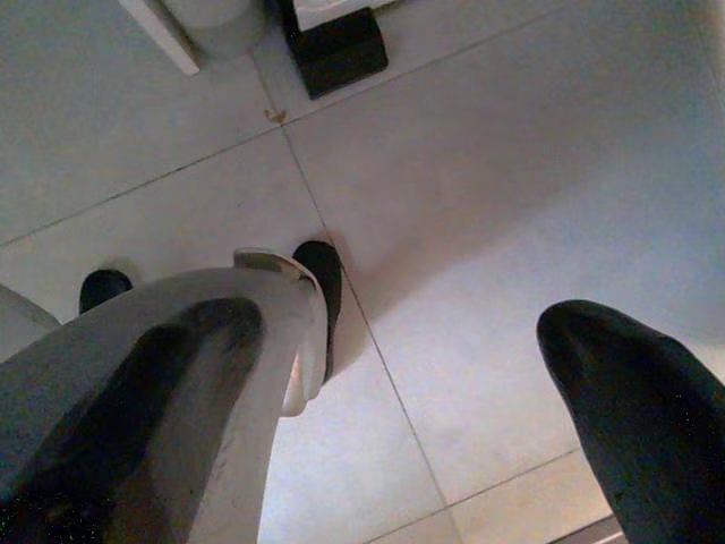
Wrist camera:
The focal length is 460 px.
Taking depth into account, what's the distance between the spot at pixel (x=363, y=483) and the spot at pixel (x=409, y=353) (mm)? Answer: roughly 190 millimeters
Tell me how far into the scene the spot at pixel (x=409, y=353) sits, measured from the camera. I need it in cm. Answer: Looks like 62.0 centimeters.
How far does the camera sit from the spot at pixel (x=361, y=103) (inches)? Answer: 23.2 inches.
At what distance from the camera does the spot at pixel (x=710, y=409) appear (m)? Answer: Around 0.062 meters.
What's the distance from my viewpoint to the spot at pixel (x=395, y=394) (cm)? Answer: Roughly 60.9 centimeters.
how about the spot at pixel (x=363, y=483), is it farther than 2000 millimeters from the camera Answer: No
